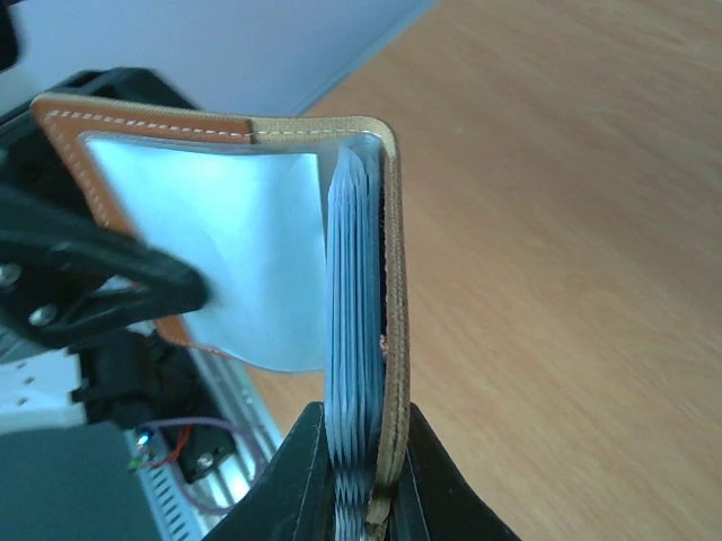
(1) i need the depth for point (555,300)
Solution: 44.2cm
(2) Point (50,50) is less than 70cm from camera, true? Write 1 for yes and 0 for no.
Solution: 1
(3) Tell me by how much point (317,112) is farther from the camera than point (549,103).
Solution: 12.0cm
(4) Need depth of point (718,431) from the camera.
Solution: 36.2cm
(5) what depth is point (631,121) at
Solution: 48.5cm
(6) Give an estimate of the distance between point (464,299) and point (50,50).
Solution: 53.4cm
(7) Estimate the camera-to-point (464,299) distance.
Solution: 47.3cm
